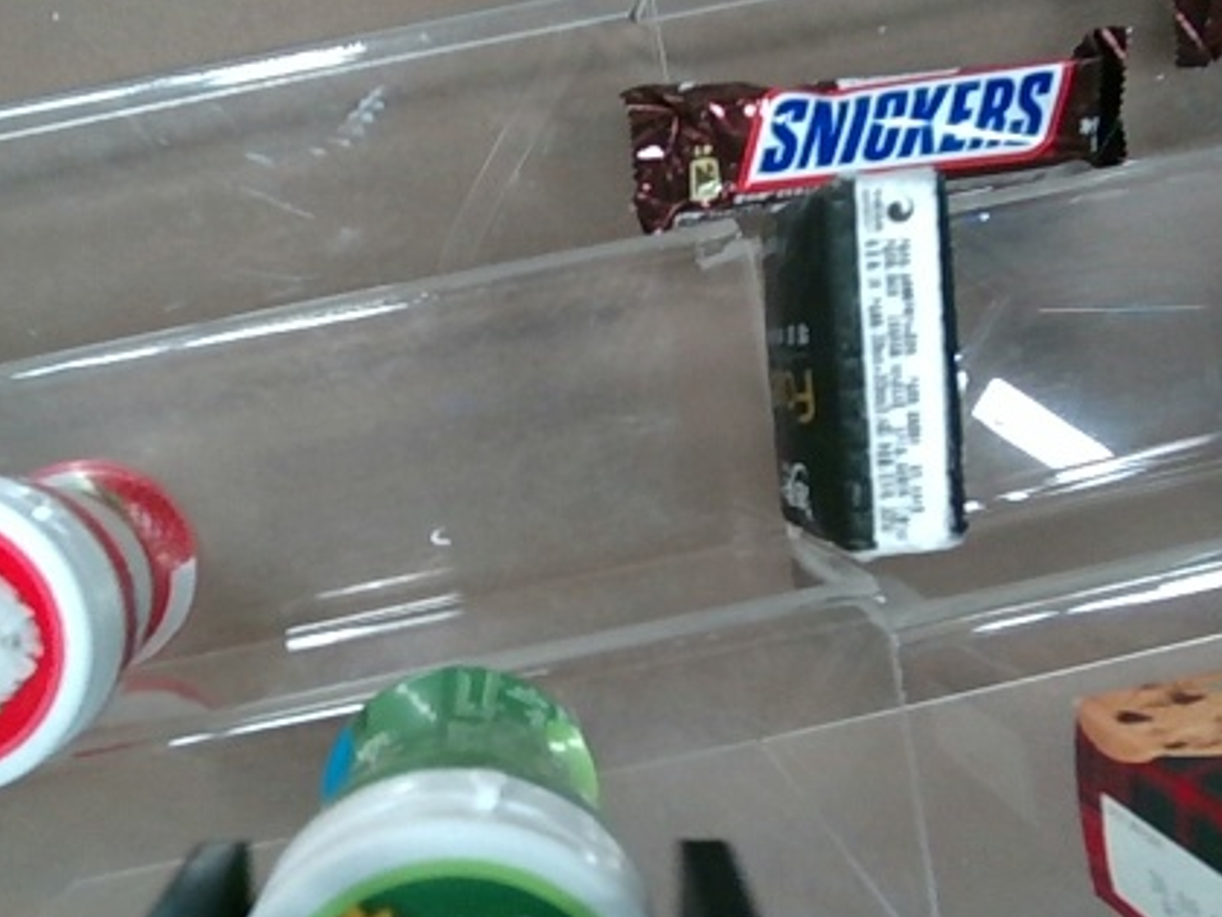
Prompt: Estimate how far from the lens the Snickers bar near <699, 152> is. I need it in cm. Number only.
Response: 31.3

